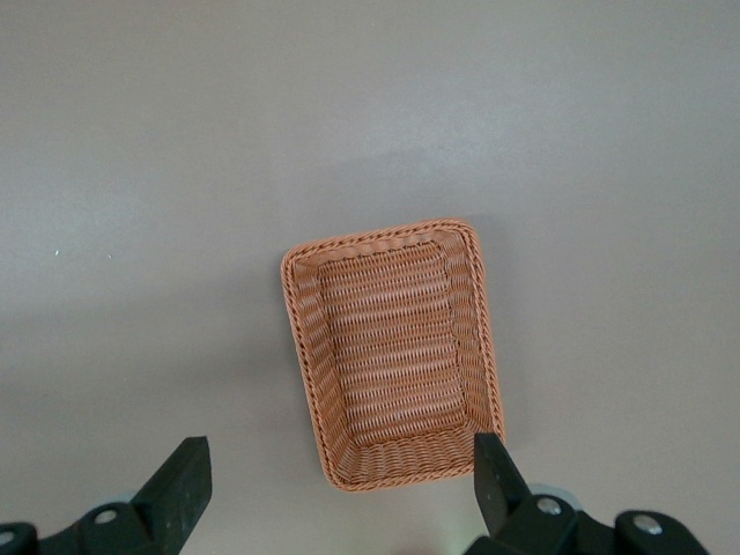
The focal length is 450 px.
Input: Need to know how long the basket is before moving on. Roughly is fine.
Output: 13 inches.
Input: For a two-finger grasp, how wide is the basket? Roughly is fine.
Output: 9 inches.
